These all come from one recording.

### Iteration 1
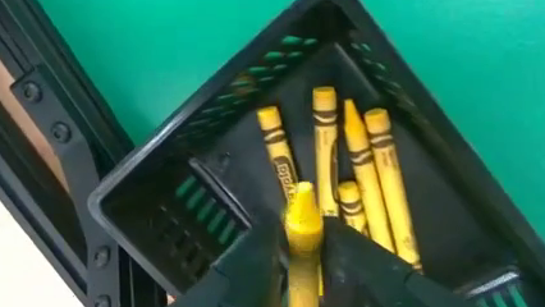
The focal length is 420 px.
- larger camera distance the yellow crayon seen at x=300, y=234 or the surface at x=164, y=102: The surface at x=164, y=102
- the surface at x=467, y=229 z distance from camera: 17.2cm
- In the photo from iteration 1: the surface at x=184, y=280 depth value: 15.4cm
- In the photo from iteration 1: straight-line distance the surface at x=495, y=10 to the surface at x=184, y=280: 14.7cm

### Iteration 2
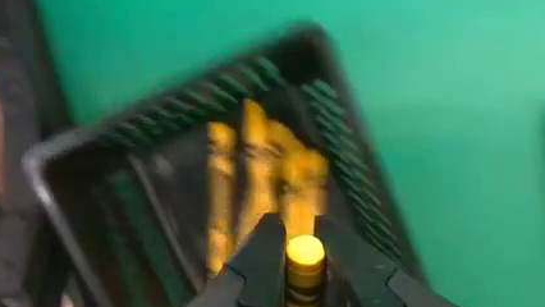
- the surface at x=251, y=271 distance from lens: 7.2cm
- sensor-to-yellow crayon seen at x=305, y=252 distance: 8.5cm
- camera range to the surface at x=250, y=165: 18.4cm
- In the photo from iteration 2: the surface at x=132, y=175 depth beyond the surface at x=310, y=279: 10.6cm
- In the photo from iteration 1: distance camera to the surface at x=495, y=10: 14.5cm
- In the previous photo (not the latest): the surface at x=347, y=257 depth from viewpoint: 8.2cm
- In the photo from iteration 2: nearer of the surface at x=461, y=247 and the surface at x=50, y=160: The surface at x=50, y=160
